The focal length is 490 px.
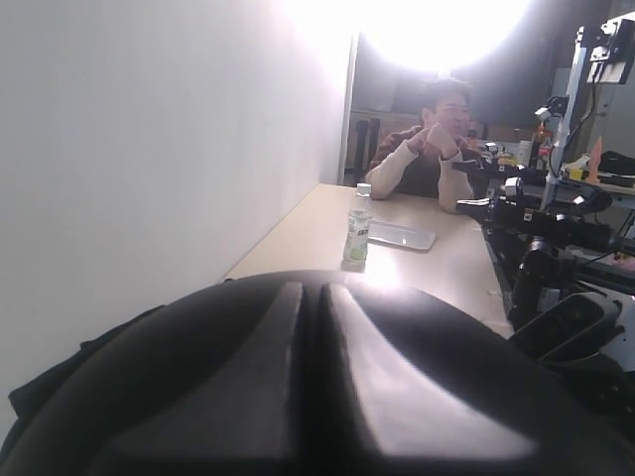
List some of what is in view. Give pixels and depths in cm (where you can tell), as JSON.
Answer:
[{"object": "clear plastic bottle", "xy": [356, 229]}, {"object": "seated person", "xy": [428, 138]}, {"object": "flat grey tray", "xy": [399, 235], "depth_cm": 159.1}]

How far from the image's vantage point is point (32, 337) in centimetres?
57.9

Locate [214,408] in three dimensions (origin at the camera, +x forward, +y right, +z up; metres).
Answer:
(0.064, -0.013, -0.025)

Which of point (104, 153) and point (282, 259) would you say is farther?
point (282, 259)

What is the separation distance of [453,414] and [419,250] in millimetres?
1442

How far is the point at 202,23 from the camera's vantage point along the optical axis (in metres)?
0.869

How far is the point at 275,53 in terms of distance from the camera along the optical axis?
1.273 metres

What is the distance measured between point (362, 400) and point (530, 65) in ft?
15.904

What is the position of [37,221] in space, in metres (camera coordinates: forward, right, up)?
(0.560, -0.315, -0.006)

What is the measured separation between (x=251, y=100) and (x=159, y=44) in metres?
0.414

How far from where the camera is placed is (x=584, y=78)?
135.3 cm

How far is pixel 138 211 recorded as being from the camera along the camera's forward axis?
2.473 feet

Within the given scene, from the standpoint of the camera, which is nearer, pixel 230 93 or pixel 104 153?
pixel 104 153

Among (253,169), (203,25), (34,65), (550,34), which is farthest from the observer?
(550,34)

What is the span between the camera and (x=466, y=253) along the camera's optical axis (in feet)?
4.739

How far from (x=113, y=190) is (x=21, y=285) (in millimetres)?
181

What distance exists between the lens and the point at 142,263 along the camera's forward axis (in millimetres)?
787

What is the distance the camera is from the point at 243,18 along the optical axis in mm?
1045
